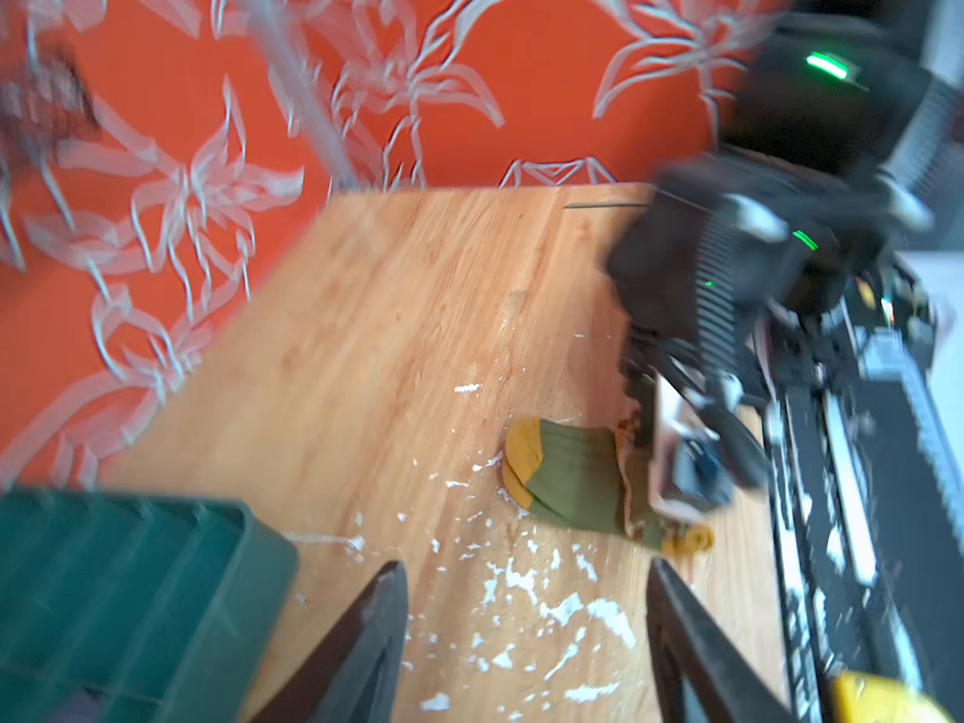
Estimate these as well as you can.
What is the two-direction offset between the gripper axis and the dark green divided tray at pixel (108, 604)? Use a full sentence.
You point straight at the dark green divided tray after moving 32cm left and 22cm down.
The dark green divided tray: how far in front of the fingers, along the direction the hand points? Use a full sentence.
The gripper's remaining advance to be level with the dark green divided tray is 14cm.
